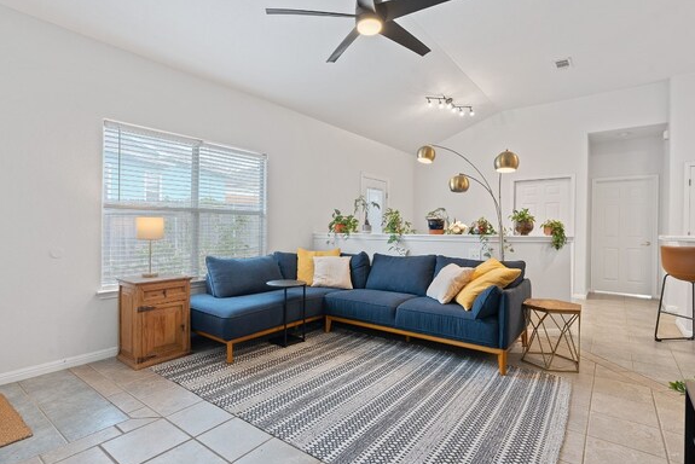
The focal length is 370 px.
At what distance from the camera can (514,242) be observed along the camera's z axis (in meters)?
4.03

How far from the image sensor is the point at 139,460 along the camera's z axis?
5.97 ft

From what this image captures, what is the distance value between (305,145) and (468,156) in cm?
353

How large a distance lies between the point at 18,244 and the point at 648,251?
8.31 meters

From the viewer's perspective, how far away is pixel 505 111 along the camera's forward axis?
265 inches

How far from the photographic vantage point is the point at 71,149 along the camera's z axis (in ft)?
9.97

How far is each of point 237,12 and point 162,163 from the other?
1588 mm

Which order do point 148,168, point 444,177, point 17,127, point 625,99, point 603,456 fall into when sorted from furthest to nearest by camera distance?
1. point 444,177
2. point 625,99
3. point 148,168
4. point 17,127
5. point 603,456

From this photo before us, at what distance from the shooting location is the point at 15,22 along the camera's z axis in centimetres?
275

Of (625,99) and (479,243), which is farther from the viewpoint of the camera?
(625,99)

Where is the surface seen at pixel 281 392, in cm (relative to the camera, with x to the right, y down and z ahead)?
(-47, 114, 259)

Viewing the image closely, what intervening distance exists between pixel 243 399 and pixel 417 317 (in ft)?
5.33

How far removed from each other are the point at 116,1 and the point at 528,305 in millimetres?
4110

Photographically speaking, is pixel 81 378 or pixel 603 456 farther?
pixel 81 378

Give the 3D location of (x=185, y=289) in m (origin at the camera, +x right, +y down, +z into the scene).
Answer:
(-1.47, 0.52, 3.31)

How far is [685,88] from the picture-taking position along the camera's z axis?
4.96 m

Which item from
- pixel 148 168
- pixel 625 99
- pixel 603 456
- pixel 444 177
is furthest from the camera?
pixel 444 177

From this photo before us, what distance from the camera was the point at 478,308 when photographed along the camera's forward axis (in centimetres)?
297

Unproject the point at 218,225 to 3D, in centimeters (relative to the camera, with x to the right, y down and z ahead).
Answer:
(-147, -8, 416)

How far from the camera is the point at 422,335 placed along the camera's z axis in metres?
3.32

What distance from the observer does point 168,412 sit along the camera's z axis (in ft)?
7.52

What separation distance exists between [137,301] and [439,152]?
6251mm

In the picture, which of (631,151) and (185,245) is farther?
(631,151)
